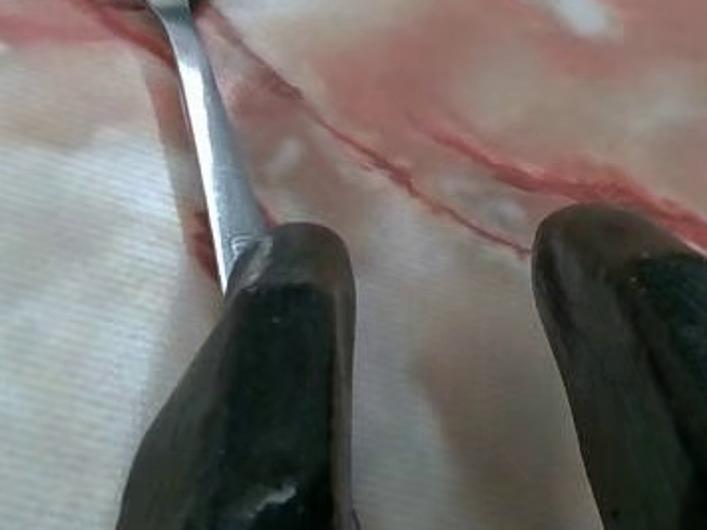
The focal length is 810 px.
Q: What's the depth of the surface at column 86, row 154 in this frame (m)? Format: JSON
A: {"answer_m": 0.117}
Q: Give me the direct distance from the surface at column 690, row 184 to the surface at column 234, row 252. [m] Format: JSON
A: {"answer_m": 0.087}
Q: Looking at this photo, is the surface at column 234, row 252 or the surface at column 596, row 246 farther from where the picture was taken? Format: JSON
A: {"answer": "surface at column 234, row 252"}
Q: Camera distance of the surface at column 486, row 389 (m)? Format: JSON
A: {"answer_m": 0.116}
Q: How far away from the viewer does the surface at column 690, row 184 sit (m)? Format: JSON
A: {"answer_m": 0.147}
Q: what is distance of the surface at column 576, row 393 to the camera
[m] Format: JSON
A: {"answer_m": 0.102}
